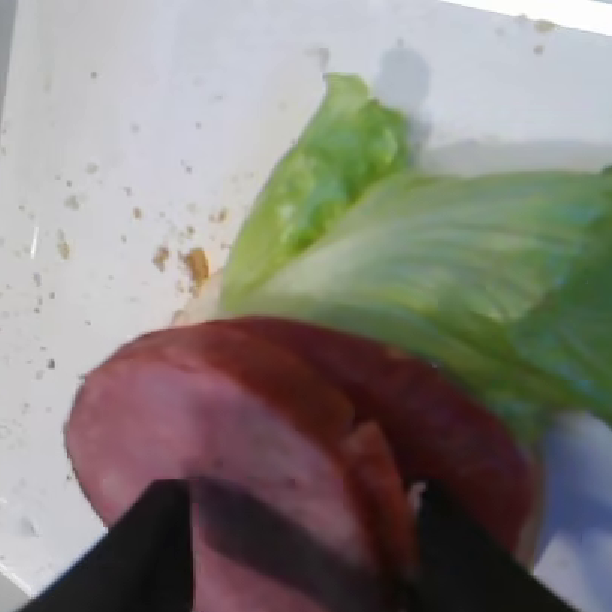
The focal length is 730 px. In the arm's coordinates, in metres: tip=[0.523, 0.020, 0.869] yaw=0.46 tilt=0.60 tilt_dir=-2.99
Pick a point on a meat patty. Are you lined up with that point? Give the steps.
Meat patty: at (207, 466)
Where the gripper would land if it went straight down: (297, 538)
Offset right in the image ≈ -0.008 m
Offset up in the image ≈ 0.015 m
Image right, in the arm's axes = (cos(yaw), sin(yaw)) = (cos(0.46), sin(0.46)) = (0.896, 0.444)
Image up, in the arm's axes = (-sin(yaw), cos(yaw)) = (-0.444, 0.896)
Move = offset right * image right + offset up * image up = -0.008 * (0.896, 0.444) + 0.015 * (-0.444, 0.896) = (-0.014, 0.010) m
Goal = tip + move = (0.523, 0.020) + (-0.014, 0.010) = (0.509, 0.030) m
Distance to move = sqrt((-0.014)^2 + 0.010^2) = 0.017 m
Lined up (within 0.02 m)? 0.017 < 0.02, so yes
